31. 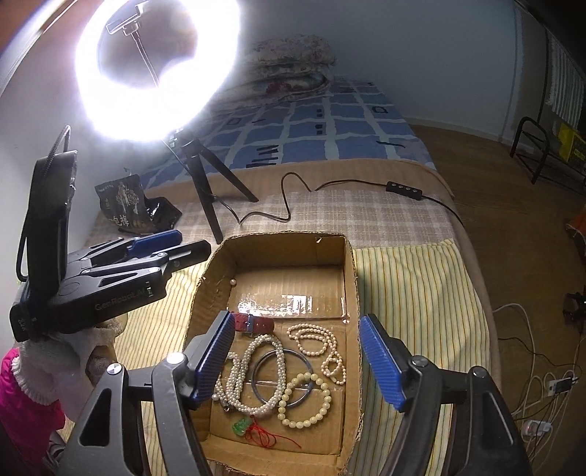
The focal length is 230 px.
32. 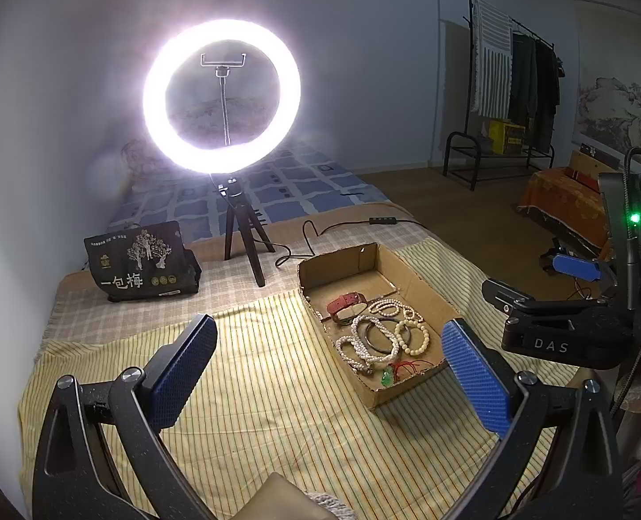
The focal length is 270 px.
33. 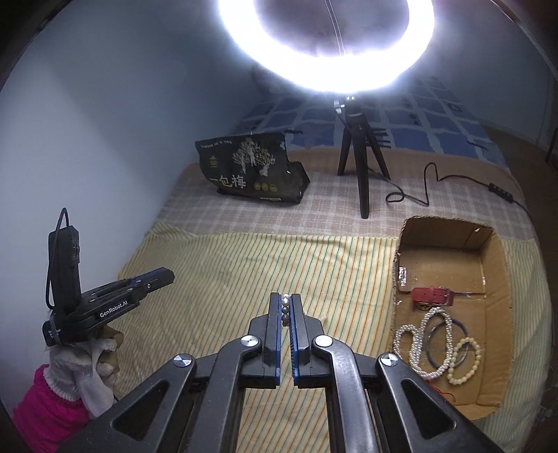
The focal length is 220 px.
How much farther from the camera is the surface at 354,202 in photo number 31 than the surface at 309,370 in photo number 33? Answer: 31.0 cm
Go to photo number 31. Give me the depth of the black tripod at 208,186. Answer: Approx. 34.2 cm
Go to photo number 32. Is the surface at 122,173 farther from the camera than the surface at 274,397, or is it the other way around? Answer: The surface at 122,173
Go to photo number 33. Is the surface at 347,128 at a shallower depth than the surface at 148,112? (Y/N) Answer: Y
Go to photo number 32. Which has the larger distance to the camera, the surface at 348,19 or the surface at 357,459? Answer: The surface at 348,19
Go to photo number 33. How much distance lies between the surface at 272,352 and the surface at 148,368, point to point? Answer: Approx. 39.7 cm
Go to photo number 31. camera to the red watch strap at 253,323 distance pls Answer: Approx. 21.8 cm
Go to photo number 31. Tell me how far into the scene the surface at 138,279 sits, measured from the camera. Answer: Approx. 10.6 cm
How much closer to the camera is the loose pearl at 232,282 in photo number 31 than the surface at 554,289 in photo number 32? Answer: 55.7 cm
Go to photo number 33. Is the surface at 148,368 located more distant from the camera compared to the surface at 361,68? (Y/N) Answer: Y
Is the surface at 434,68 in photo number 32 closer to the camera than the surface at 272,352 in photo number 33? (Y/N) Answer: N
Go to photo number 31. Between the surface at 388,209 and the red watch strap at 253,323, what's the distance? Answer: Approx. 28.2 cm
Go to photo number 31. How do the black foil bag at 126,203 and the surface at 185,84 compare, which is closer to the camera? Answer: The surface at 185,84
